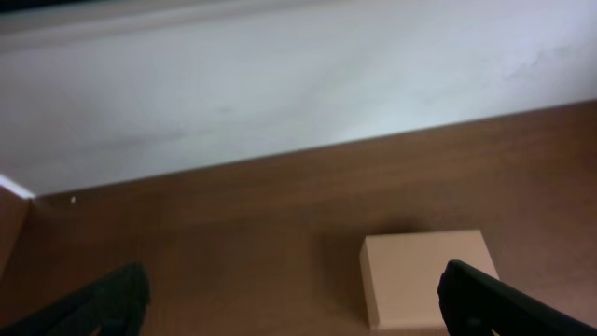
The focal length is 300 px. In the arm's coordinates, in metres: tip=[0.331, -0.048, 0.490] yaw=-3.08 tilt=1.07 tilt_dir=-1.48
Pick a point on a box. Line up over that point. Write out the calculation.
Box: pixel (405, 259)
Spot straight below the gripper: below the picture
Gap right in the picture ≈ 0.154 m
Gap up in the picture ≈ 0.136 m
Picture right, in the arm's axes = (cos(yaw), sin(yaw)) = (cos(-3.08), sin(-3.08)) = (-0.998, -0.062)
Picture up, in the arm's axes = (-sin(yaw), cos(yaw)) = (0.062, -0.998)
Move = gap right × picture right + gap up × picture up = 0.154 × (-0.998, -0.062) + 0.136 × (0.062, -0.998) = (-0.145, -0.145) m
Goal = tip + move = (0.331, -0.048) + (-0.145, -0.145) = (0.186, -0.193) m
Length of the move = √((-0.145)² + (-0.145)²) = 0.205 m
Lined up to begin with (within 0.02 m)? 0.205 ≥ 0.02, so no
